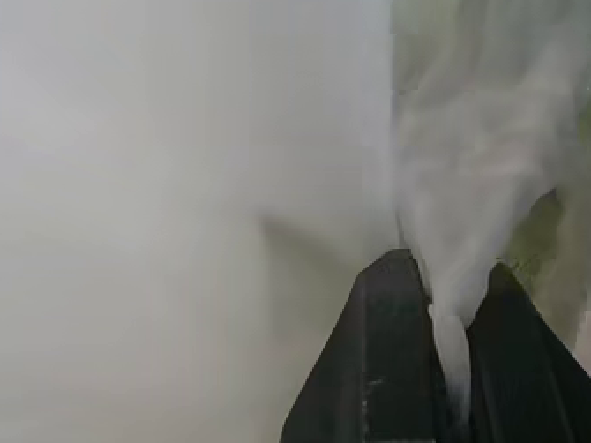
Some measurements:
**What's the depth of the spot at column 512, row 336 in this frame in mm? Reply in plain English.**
The distance between the lens and the spot at column 512, row 336 is 67 mm.

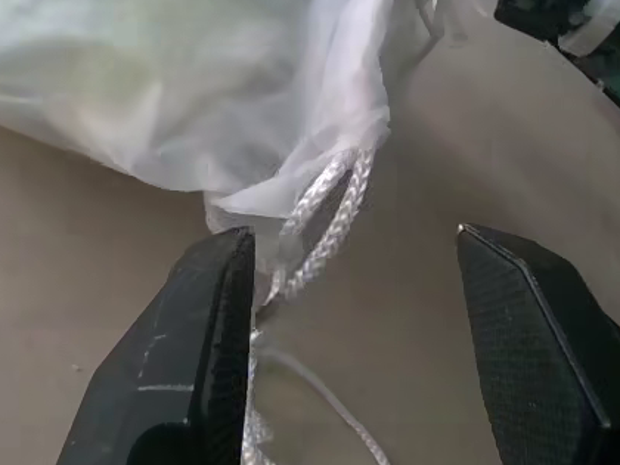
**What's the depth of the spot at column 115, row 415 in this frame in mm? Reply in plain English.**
The distance between the lens and the spot at column 115, row 415 is 62 mm.

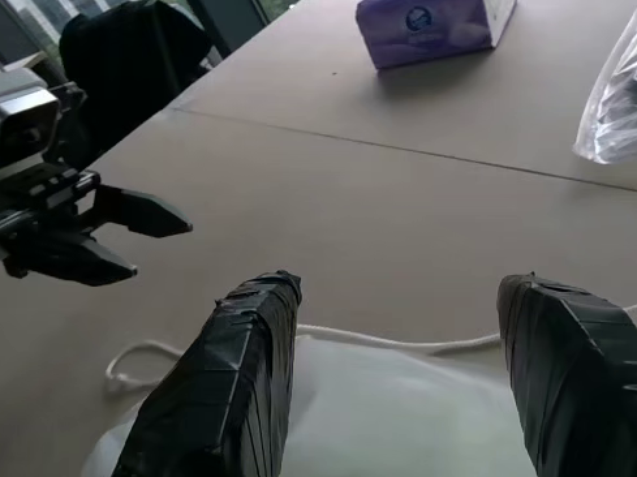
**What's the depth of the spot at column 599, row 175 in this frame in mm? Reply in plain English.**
The distance between the lens and the spot at column 599, row 175 is 266 mm.

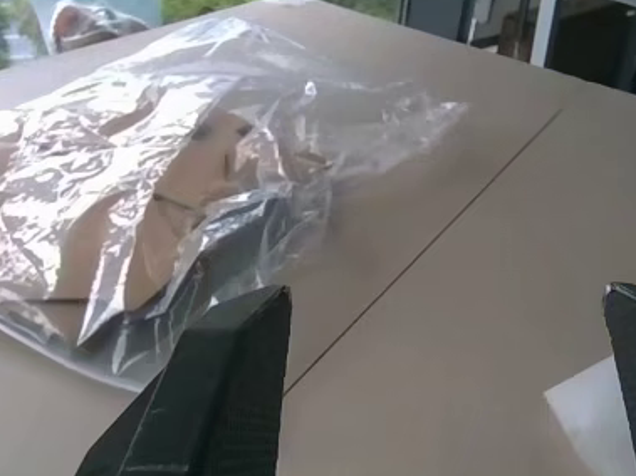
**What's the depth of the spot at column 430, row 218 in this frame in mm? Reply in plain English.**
The distance between the lens and the spot at column 430, row 218 is 408 mm.

